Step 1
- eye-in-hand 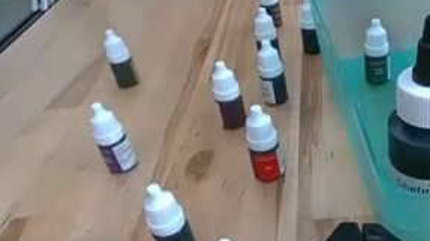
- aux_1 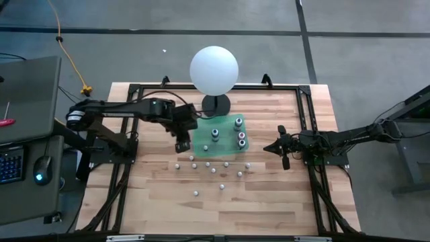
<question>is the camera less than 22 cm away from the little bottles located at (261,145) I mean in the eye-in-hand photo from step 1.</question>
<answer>nope</answer>
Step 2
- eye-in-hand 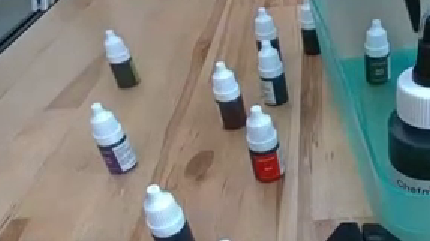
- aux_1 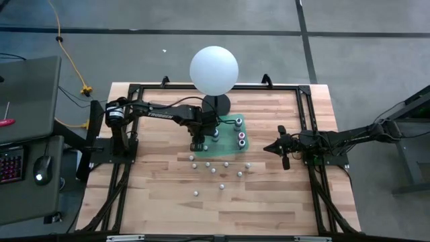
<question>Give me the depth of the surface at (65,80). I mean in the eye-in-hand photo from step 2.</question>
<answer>It's about 48.0 cm away.</answer>
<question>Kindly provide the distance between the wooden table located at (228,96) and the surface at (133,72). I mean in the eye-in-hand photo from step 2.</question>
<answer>Best guess: 12.6 cm.</answer>
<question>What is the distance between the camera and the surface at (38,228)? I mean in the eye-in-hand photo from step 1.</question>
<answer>Estimated at 30.9 cm.</answer>
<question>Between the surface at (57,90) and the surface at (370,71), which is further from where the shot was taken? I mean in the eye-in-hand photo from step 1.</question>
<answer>The surface at (57,90), it's more distant.</answer>
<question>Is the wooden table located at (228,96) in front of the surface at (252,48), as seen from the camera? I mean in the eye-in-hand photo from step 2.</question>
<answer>yep</answer>
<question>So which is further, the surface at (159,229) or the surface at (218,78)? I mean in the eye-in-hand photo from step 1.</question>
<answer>The surface at (218,78) is the farther one.</answer>
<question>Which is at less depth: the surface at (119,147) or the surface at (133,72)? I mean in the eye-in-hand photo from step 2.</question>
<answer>Going with the surface at (119,147).</answer>
